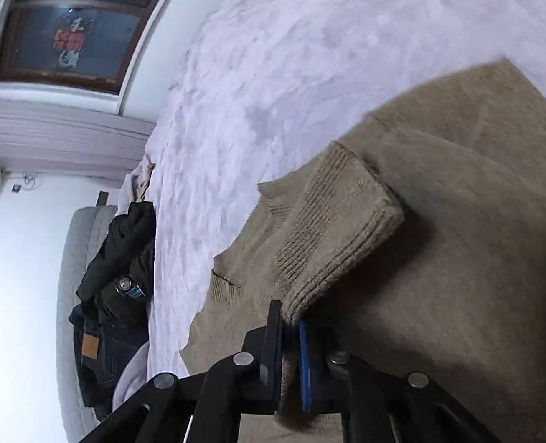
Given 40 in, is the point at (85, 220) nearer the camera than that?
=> No.
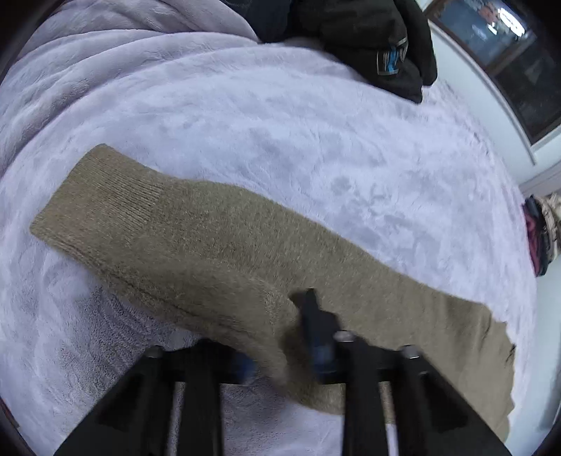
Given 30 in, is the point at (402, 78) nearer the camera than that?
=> Yes.
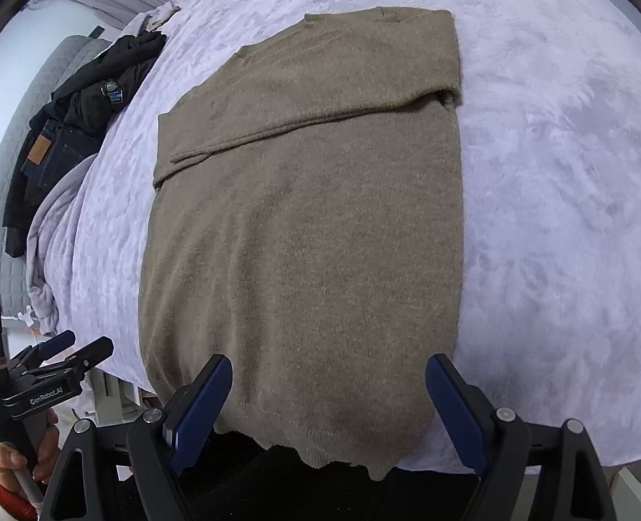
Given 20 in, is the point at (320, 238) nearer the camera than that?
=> Yes.
